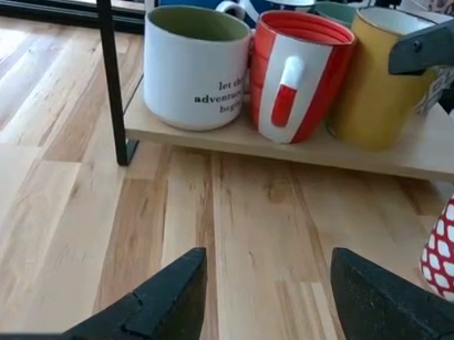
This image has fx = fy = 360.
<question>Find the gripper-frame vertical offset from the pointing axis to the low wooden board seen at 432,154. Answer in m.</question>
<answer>The up/down offset of the low wooden board seen at 432,154 from the tool axis, in gripper coordinates, is 0.030 meters down.</answer>
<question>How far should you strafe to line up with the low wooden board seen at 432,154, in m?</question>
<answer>0.203 meters to the right to line up with the low wooden board seen at 432,154.</answer>
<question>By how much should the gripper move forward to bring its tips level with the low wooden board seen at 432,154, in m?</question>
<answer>0.298 meters along the approach axis.</answer>
